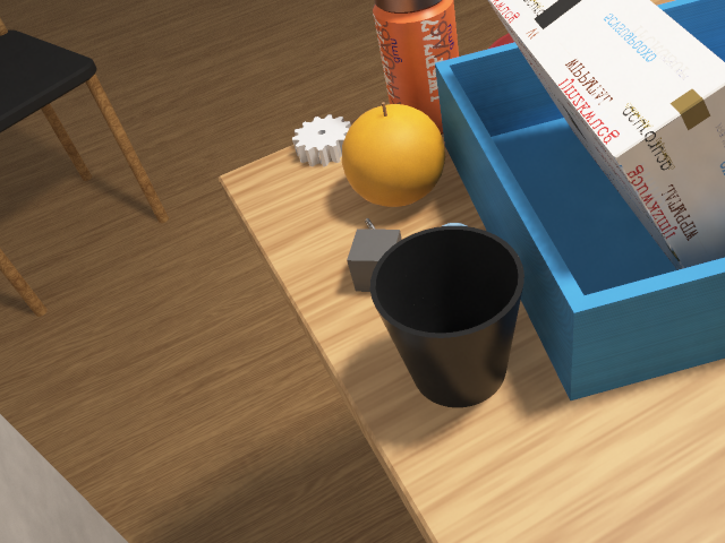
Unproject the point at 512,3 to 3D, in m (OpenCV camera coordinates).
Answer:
(0.089, -0.159, 0.412)

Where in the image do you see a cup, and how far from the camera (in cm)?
[451,300], 41.3 cm

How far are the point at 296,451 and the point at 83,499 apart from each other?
559 millimetres

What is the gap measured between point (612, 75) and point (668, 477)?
200mm

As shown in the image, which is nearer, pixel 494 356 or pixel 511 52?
pixel 494 356

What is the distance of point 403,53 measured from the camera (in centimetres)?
52.4

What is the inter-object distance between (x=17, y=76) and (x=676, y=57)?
1.585 metres

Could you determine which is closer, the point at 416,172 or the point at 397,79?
the point at 416,172

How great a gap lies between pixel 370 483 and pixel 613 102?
3.321 ft

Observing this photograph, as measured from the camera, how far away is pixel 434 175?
0.495 meters

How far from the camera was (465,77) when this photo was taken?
520mm

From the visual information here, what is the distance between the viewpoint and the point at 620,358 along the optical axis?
364 mm

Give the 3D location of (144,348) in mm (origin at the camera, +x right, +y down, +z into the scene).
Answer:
(-480, 171, 1552)

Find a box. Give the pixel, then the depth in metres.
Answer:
(657, 122), 0.299 metres

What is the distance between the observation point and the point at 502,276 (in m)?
0.378

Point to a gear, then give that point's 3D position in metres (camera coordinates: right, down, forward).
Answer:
(321, 140), at (-0.034, -0.108, 0.577)

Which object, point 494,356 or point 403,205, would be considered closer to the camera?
point 494,356

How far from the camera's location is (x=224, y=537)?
1203 mm

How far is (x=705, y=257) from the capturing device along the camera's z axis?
0.361 m

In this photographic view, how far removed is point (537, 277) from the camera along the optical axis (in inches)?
15.07
